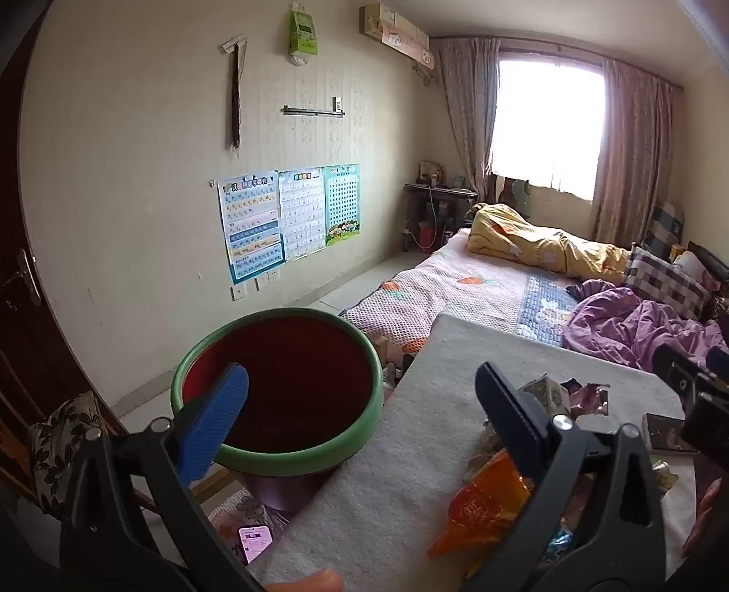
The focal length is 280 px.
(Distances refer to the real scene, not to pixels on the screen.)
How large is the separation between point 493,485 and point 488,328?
12.58 inches

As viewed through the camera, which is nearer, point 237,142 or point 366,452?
point 366,452

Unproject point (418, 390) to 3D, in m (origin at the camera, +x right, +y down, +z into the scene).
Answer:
(0.072, 0.136, 0.339)

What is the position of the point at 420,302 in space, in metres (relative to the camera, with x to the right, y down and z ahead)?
(0.240, 0.071, 1.150)

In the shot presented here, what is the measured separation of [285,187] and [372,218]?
1002mm

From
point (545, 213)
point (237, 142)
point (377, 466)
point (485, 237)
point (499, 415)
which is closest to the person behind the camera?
point (499, 415)

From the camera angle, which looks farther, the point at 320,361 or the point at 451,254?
the point at 451,254

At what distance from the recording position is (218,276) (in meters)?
1.367

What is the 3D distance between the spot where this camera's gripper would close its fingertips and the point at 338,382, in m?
0.267

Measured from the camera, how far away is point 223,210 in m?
1.284

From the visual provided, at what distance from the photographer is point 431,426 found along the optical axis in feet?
0.944

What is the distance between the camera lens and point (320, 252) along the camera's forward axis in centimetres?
199.9

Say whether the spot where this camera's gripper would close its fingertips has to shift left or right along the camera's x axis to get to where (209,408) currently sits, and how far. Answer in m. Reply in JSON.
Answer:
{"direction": "left", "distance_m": 0.050}

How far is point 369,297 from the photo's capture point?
115.6cm

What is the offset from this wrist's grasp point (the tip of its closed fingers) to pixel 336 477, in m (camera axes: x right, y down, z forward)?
(-0.025, 0.158, 0.101)

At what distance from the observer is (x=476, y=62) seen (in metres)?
1.955

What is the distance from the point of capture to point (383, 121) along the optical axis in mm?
2121

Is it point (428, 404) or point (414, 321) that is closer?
point (428, 404)

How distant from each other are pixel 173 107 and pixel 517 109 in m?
2.837

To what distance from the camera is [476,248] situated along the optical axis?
168.3cm

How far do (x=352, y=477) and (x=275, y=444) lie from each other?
20.0 centimetres

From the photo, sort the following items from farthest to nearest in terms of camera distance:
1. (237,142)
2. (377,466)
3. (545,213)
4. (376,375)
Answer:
(545,213) > (237,142) > (376,375) > (377,466)

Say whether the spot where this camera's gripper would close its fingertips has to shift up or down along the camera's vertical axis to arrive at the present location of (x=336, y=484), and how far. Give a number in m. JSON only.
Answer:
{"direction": "down", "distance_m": 0.162}

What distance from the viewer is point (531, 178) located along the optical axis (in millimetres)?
2278

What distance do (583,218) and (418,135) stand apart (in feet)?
6.339

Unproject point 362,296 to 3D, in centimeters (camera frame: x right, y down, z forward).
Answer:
(0.2, 8.9, 215.7)

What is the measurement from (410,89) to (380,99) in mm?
595
